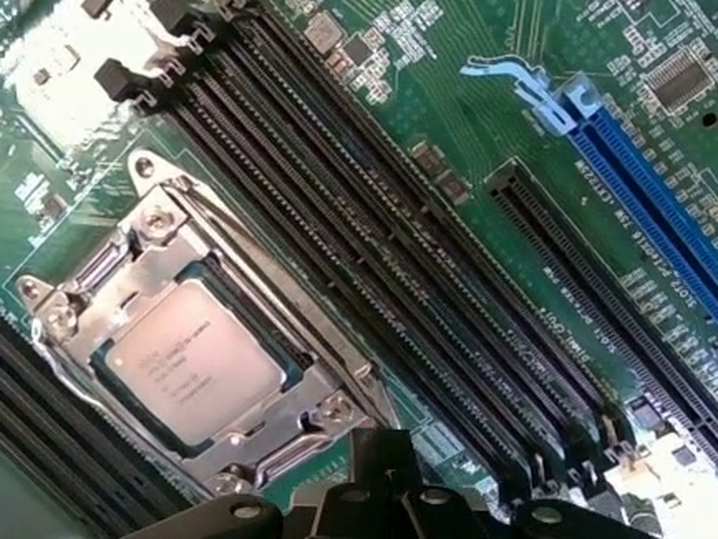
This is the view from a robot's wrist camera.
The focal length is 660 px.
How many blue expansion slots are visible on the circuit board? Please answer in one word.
One
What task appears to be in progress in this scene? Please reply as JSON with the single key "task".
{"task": "assembling or servicing a computer motherboard"}
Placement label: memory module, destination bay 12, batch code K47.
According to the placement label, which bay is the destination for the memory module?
The destination for the memory module is bay 12.
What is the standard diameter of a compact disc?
A standard compact disc is 120 millimetres in diameter.
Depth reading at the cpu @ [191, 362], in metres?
That's 0.179m.
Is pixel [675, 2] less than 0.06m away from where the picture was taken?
no
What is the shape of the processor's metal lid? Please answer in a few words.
Square with notched edges
